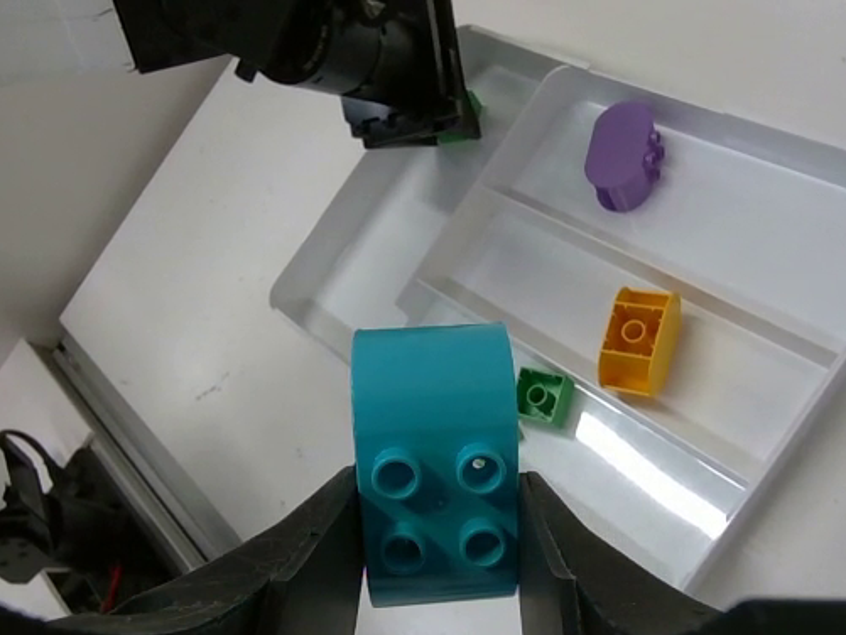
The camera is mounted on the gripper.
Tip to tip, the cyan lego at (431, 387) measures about 6 cm.
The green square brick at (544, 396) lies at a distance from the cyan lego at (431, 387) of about 29 cm.
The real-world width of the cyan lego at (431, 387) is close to 3 cm.
